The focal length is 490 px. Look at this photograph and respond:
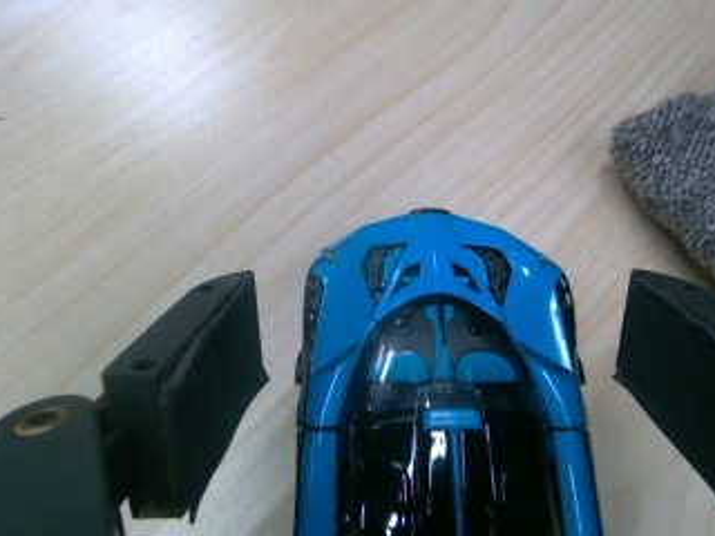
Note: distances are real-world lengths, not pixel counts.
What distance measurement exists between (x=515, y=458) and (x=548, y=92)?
0.479 feet

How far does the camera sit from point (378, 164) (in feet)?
0.538

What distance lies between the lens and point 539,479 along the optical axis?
7.8 centimetres

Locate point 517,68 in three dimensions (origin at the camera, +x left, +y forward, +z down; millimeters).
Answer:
(-62, 184, -78)

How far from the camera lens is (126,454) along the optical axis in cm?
6.4

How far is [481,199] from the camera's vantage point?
156 mm

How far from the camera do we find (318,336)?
0.095m

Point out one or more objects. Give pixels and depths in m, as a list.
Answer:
- glossy blue toy car (443, 369): 0.086 m

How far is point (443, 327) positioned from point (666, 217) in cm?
9.9

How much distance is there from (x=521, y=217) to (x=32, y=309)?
5.82 inches

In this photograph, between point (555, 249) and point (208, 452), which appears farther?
point (555, 249)

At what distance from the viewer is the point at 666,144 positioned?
14.6cm

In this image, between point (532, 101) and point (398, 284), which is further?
point (532, 101)

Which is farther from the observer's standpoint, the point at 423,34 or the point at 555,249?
the point at 423,34

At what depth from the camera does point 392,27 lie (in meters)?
0.195

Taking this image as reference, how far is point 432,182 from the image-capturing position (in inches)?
6.30

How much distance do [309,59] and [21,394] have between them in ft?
0.471

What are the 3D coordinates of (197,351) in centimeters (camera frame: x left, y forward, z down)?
(2.3, 7.2, 1.2)
